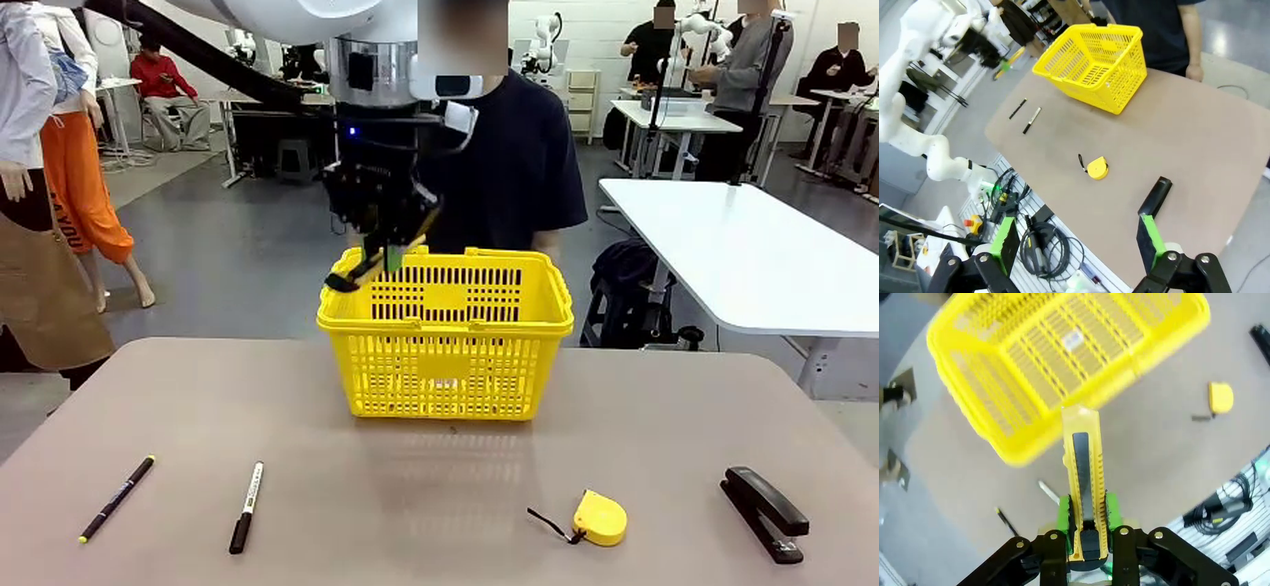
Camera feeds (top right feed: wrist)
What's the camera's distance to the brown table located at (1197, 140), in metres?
Estimated at 0.534 m.
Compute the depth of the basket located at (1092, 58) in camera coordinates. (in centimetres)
It's roughly 86.9 cm from the lens.
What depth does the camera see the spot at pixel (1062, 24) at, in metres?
The camera is 2.924 m from the spot at pixel (1062, 24).
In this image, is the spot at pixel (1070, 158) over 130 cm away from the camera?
No.
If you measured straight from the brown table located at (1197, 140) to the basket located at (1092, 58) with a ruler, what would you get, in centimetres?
Estimated: 55.4 cm.
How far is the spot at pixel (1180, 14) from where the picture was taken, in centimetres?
63.0 cm or so.
